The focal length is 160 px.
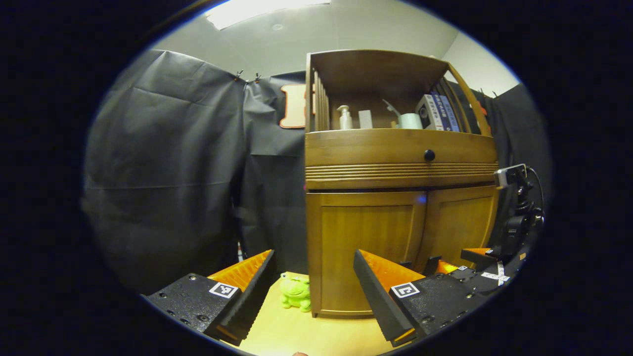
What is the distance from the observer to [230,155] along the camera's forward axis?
57.6cm

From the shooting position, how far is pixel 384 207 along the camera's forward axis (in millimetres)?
300

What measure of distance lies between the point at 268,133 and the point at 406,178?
681 mm

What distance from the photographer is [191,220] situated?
1.268 ft

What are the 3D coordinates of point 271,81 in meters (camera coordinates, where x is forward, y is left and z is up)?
(0.788, 0.281, 0.705)

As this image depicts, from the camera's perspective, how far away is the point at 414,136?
0.930 feet

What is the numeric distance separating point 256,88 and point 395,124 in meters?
0.829

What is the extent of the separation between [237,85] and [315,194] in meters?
0.871

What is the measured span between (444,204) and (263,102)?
37.94 inches

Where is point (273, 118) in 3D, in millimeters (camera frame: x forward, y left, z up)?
(775, 227, 373)

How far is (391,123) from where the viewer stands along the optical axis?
20.05 inches

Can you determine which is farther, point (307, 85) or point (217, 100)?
point (217, 100)

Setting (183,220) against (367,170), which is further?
(183,220)

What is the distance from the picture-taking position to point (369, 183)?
305 mm

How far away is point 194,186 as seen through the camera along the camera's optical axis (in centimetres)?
42.3

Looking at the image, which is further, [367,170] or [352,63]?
[352,63]

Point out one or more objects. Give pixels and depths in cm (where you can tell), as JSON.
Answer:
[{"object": "black knob", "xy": [429, 155], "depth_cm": 26.3}, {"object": "pale floor board", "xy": [306, 336]}, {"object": "green frog toy", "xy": [295, 291], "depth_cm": 42.1}]

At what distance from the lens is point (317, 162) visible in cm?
34.0
